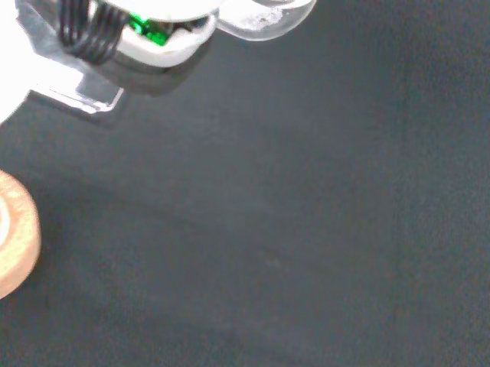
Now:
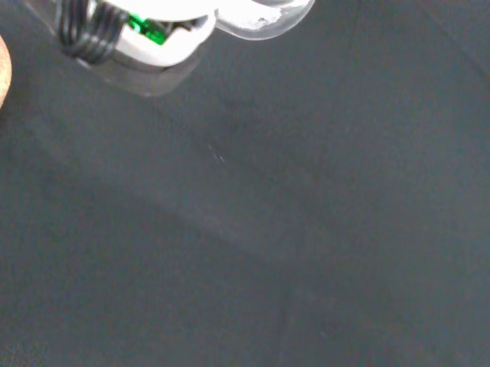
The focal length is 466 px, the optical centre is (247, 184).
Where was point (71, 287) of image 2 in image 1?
out of view
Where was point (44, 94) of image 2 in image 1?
[80, 234]
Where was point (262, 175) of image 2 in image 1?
[326, 271]
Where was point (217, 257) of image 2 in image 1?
out of view
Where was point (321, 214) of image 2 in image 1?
[410, 304]
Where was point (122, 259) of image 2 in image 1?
out of view
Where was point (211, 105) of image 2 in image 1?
[255, 207]
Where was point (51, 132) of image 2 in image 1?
[89, 271]
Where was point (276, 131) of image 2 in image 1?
[334, 219]
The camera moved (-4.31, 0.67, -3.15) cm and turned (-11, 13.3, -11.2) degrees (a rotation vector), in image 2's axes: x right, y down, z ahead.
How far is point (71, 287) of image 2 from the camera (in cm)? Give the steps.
In image 1: out of view, so can't triangulate
Depth by eye ≈ 28.3 cm
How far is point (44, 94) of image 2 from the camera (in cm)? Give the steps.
In image 1: (80, 234)
Lens distortion: small
Without the rotation = (80, 234) rotated by (11, -13.3, 11.2) degrees = (-55, 96)
Parallax in x = -55 - 44 = -99 px
Pixels from centre = -55 - 247 = -302 px
Depth = (focal length · move right - pixels from centre · move ahead) / parallax = (466 · (-4.31) - (-302) · (-3.15)) / (-99) = (-2008.46 - 951.3) / (-99) = -2959.76 / (-99) = 29.9 cm
